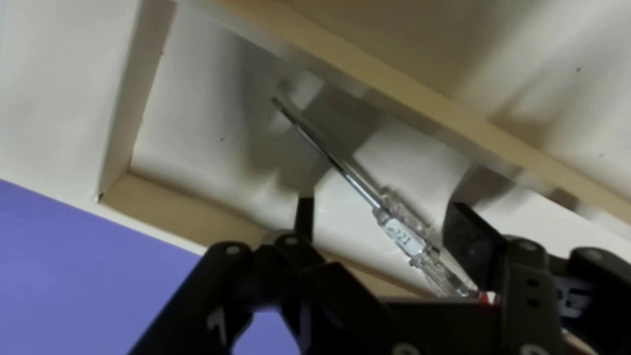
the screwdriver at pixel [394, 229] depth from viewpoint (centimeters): 16
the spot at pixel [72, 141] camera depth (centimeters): 12
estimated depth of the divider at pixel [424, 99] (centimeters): 13
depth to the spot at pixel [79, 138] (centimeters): 12
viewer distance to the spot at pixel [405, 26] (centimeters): 13
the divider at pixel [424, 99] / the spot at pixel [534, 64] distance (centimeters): 4
